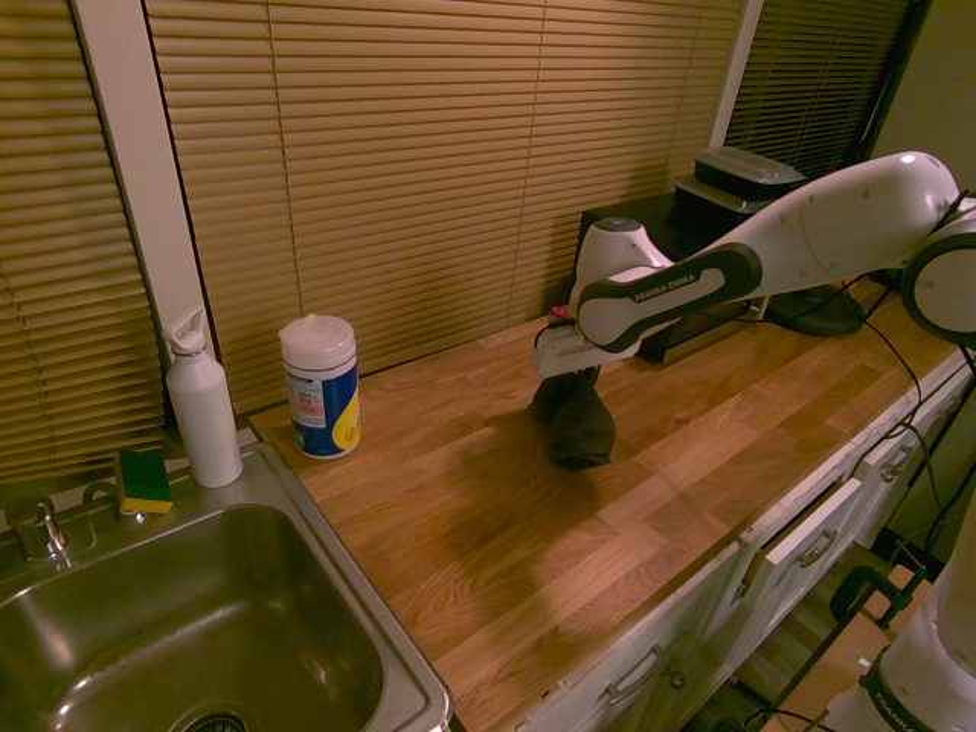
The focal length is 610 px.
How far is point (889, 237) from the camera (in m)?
0.572
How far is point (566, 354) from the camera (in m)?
0.963
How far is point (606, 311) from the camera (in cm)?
77.4
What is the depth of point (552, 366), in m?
0.966
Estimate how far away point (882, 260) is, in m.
0.597
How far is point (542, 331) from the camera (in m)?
0.931
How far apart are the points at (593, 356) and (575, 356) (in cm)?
3.8
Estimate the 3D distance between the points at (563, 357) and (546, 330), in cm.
5.8
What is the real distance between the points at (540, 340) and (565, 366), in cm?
7.0
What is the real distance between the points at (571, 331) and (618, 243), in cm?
16.7
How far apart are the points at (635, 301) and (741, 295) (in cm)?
12.5
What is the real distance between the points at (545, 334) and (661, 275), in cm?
25.6
